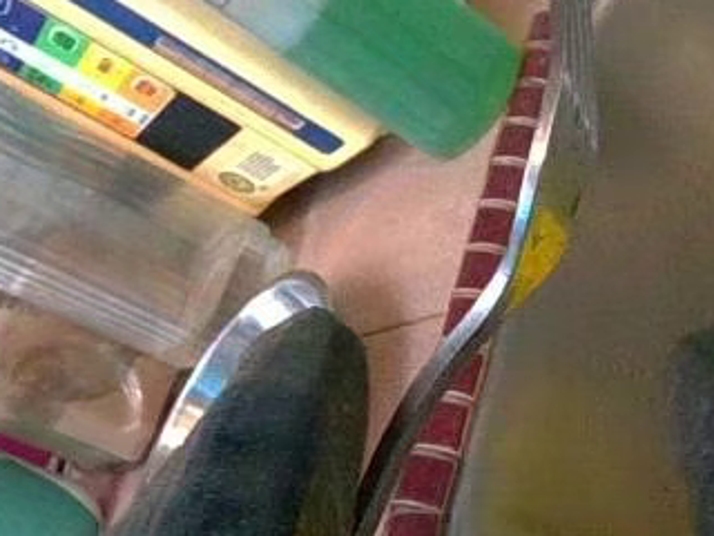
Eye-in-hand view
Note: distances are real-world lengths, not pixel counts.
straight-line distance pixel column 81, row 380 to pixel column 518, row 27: 28.7cm
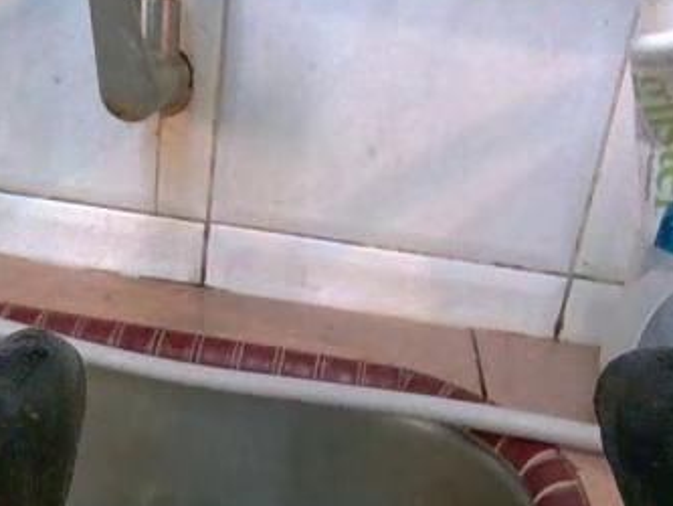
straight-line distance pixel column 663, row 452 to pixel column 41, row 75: 39.8cm
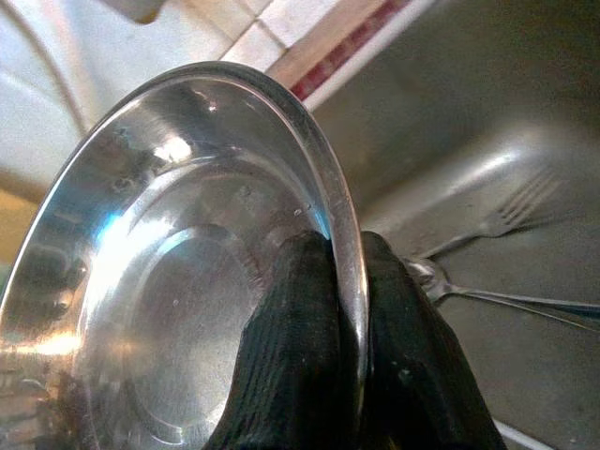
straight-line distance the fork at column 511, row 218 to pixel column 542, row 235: 2.5cm
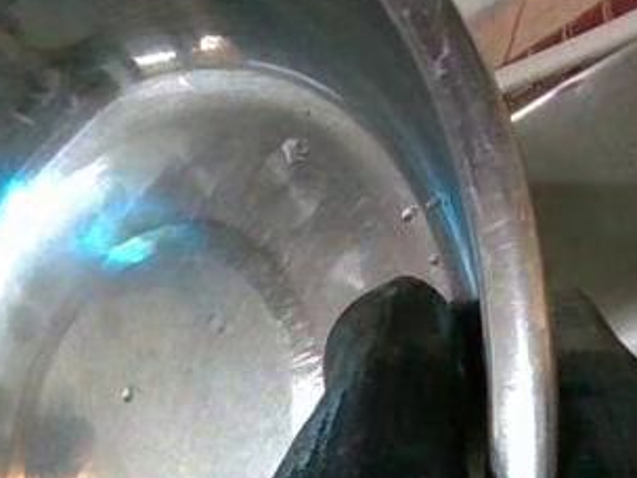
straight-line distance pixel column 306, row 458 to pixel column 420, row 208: 5.6cm
